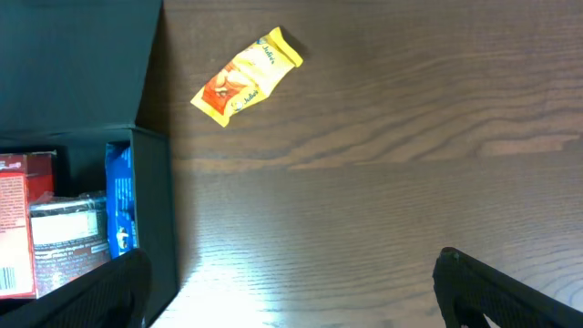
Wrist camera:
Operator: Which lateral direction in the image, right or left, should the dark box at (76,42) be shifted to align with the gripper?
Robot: Right.
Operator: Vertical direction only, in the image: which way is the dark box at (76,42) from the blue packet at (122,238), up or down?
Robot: Up.
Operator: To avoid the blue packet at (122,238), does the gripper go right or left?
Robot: Right.
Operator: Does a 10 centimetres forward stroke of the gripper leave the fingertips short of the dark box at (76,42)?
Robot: Yes.
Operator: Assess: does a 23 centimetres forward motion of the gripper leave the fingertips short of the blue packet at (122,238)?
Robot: No.
